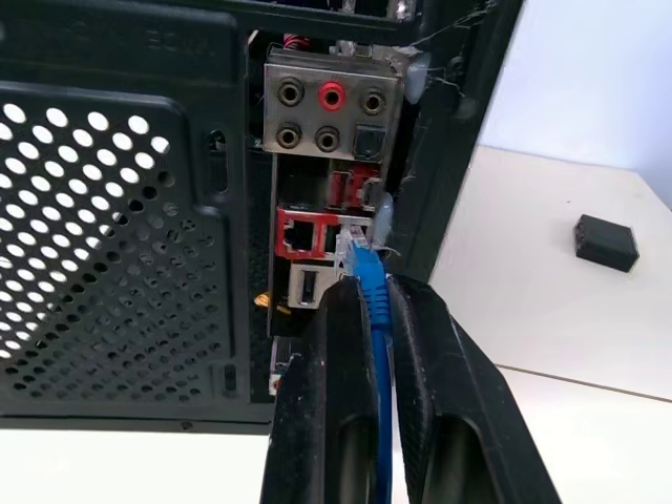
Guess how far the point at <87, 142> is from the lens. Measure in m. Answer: Around 0.115 metres.
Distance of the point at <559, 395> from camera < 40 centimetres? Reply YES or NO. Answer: YES
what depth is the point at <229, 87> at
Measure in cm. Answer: Around 10.8 centimetres.
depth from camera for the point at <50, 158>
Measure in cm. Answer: Roughly 11.8 centimetres from the viewpoint.
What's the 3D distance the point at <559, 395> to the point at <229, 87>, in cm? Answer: Around 25.4 centimetres.
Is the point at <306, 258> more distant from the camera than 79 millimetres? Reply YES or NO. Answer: YES
